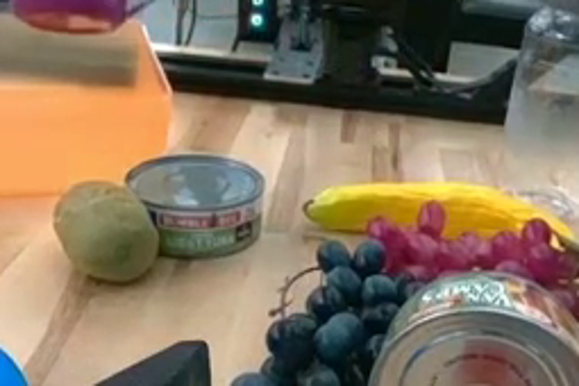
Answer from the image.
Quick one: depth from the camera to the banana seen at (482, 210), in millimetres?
approximately 466 millimetres
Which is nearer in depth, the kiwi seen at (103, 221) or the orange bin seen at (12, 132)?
the kiwi
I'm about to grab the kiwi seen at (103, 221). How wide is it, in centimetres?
approximately 4.6 centimetres
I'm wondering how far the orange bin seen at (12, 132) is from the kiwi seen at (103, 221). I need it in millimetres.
approximately 129 millimetres
